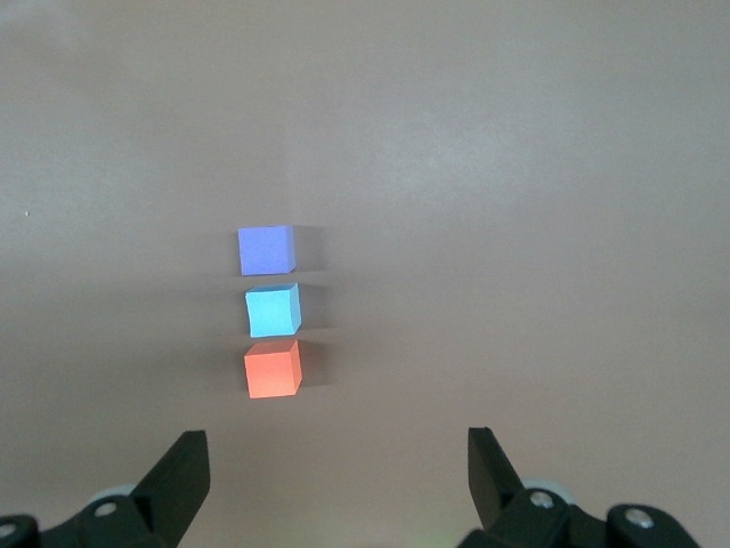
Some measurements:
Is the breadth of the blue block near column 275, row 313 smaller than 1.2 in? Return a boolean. false
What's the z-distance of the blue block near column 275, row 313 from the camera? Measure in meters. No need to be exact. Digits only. 0.58
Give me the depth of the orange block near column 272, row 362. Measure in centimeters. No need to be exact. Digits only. 58
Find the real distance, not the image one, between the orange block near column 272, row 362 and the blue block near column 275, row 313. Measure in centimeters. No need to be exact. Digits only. 7
